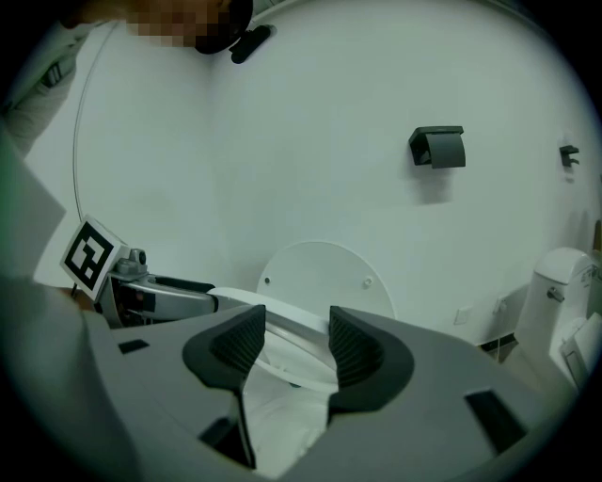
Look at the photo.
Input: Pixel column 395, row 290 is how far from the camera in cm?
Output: 49.9
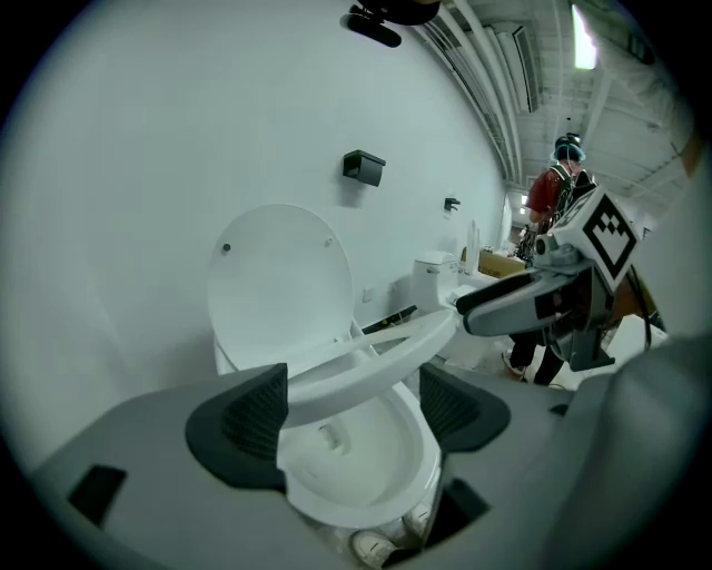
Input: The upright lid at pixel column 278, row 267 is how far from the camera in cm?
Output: 37.2
